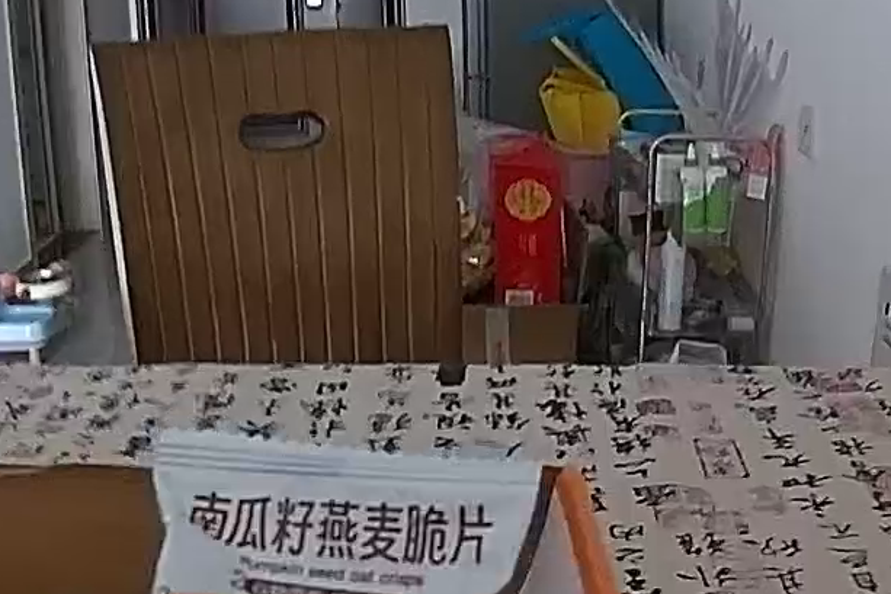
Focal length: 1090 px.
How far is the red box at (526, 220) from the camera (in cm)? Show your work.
True size ~ 29.2 cm
Edge pixels: (526, 138), (526, 304)
Size in pixels = 304 - 138 = 166 px
Depth = focal length * true size / size in pixels = 1090 * 29.2 / 166 = 191.7 cm
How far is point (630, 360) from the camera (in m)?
2.00
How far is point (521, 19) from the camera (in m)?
2.81
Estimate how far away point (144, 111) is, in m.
1.11
